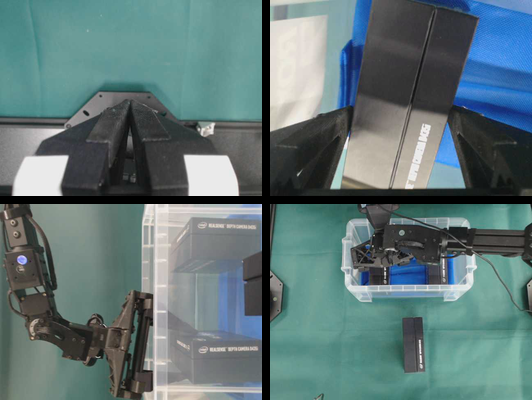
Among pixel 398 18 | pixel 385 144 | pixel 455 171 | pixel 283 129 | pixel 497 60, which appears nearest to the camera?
pixel 283 129

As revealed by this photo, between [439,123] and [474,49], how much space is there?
9.4 centimetres

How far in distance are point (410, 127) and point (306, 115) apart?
80 mm

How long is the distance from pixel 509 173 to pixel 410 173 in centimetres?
8.2

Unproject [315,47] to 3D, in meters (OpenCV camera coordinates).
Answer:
(-0.054, -0.035, 0.169)

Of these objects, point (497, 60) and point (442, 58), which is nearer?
point (442, 58)

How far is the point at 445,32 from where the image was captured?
0.128 m

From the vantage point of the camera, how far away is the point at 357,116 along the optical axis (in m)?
0.152

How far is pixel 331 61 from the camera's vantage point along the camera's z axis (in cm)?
19.6

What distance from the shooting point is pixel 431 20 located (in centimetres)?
12.7

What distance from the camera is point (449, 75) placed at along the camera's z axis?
0.135m

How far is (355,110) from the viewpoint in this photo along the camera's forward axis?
0.496 ft

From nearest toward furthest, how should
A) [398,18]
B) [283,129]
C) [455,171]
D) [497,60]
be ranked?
[283,129], [398,18], [497,60], [455,171]

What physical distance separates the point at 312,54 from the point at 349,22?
56 mm

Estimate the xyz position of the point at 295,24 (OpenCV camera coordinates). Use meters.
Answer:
(-0.056, -0.042, 0.144)

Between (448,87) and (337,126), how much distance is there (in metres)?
0.060

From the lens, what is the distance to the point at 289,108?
163 mm

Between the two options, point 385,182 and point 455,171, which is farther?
point 455,171

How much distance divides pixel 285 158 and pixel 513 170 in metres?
0.072

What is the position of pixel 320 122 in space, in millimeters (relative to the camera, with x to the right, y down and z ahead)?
(-35, 9, 118)

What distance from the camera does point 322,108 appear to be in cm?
20.8

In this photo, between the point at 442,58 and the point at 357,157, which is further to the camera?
the point at 357,157

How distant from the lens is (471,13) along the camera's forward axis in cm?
20.1
